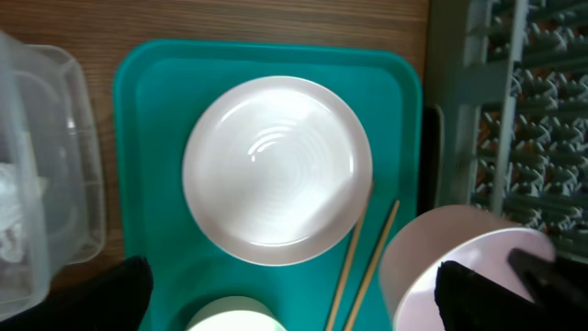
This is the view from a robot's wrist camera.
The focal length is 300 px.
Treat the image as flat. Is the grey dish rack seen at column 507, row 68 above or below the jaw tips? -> above
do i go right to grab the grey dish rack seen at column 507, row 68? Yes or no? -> yes
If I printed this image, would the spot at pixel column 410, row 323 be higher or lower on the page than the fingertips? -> lower
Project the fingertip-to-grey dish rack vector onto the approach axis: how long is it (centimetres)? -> 18.7
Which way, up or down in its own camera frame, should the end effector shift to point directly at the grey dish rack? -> up
